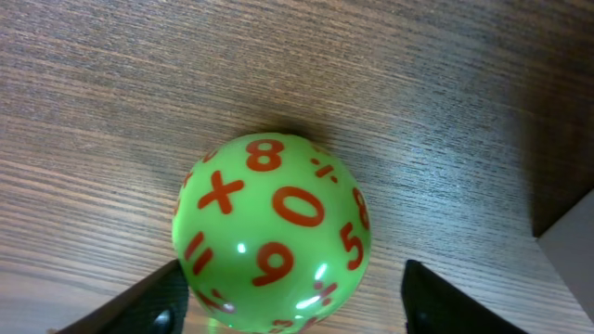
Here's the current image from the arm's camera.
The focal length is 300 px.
How far does pixel (18, 23) sit from pixel (29, 166)? [m] A rough figure will do. -> 0.07 meters
Guess how far pixel (18, 23) is from the lens. [m] A rough figure will do. -> 0.09 meters
the depth at pixel (29, 166)? [m] A rough figure will do. -> 0.13 meters
How far from the camera would you say pixel (438, 155) is? [m] A rough figure will do. -> 0.12 meters
Compare the depth of pixel (57, 149) and pixel (111, 16); which is closer to the camera? -> pixel (111, 16)
Estimate how far pixel (438, 155) lies from pixel (57, 149) in the physical scene. [m] A rough figure will do. -> 0.16 meters
